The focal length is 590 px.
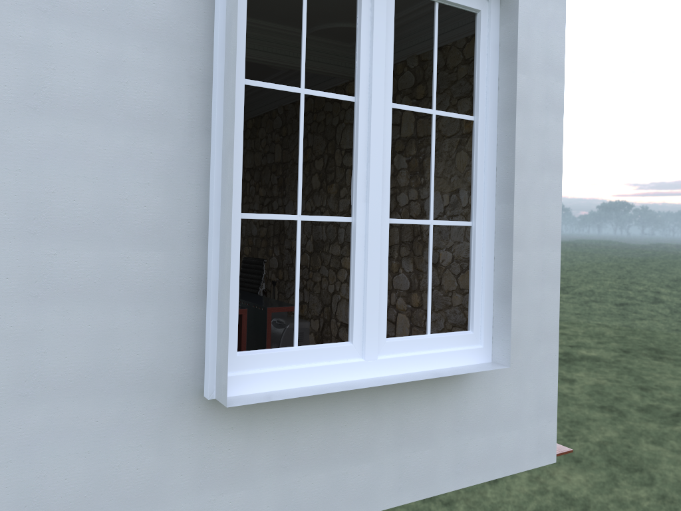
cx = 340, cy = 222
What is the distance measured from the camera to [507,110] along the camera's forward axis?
303 centimetres

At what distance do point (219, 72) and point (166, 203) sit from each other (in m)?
0.55

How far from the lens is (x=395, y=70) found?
5.02 meters

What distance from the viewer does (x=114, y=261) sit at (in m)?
2.24

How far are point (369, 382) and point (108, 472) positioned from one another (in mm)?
1105

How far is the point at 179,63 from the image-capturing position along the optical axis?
2.36m

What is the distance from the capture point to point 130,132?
226cm

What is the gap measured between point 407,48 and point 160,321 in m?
3.30

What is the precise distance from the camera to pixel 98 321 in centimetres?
221

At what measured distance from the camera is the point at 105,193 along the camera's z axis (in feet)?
7.28

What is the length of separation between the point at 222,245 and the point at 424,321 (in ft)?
8.77

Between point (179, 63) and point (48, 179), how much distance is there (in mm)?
673

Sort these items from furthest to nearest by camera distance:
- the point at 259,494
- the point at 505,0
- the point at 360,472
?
the point at 505,0, the point at 360,472, the point at 259,494

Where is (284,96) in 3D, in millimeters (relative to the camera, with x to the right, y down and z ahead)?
(-648, -1457, 6792)

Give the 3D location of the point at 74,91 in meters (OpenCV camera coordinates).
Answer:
(-0.98, -0.48, 2.16)

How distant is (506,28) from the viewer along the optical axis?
306 centimetres

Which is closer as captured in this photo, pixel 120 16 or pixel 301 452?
pixel 120 16

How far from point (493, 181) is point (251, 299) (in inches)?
104

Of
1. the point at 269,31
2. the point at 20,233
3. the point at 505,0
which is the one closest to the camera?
the point at 20,233

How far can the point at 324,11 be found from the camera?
4.46 meters

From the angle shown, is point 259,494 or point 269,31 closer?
point 259,494

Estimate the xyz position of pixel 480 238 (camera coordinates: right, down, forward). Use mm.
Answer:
(727, 83, 3057)
